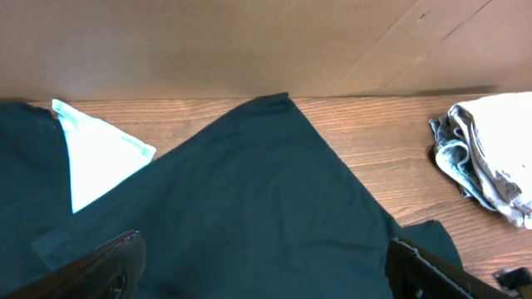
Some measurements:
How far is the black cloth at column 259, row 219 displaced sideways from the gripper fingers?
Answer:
0.5 inches to the left
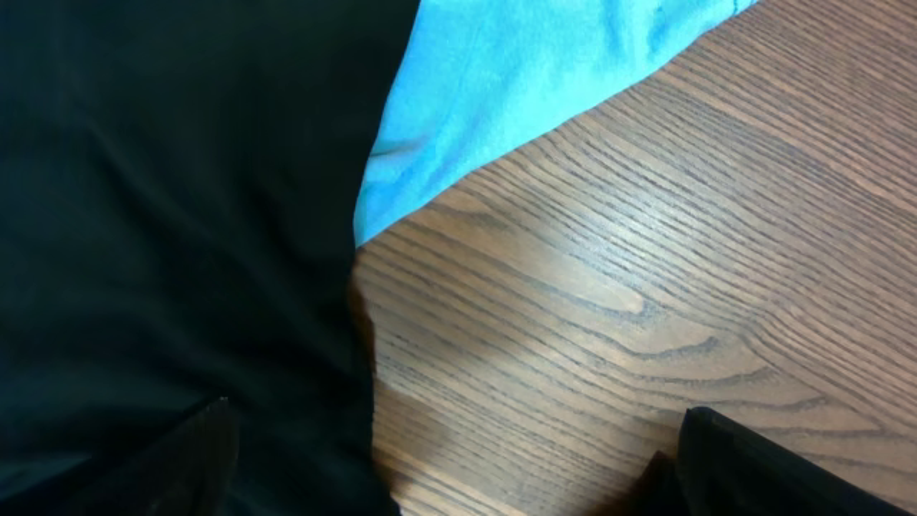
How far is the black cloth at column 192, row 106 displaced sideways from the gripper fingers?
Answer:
4.4 inches to the left
